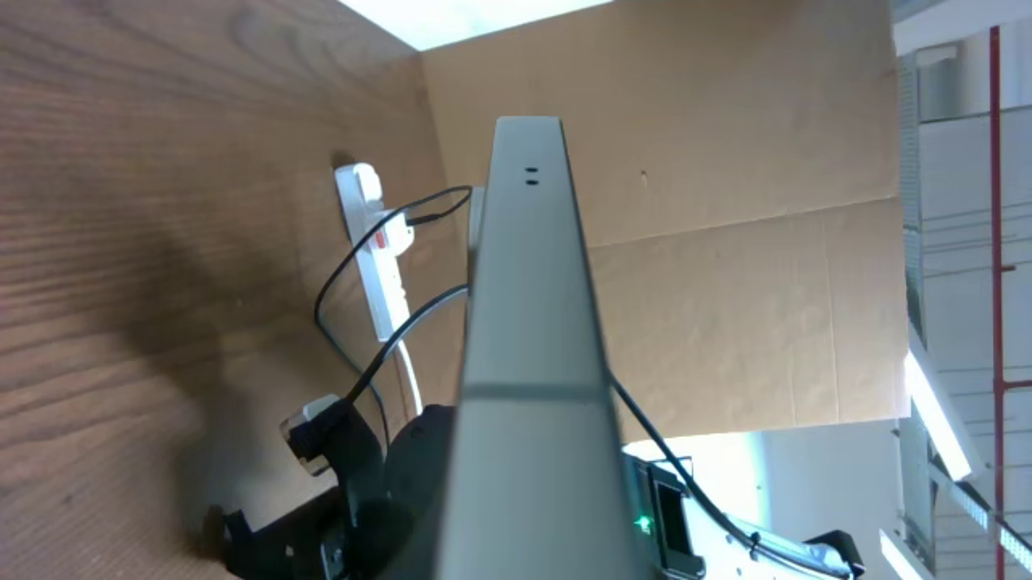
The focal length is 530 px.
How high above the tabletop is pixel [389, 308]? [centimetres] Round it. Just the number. 2
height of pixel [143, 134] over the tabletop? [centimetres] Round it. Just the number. 0
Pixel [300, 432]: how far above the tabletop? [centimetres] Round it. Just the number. 8
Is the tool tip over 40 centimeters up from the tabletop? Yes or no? No
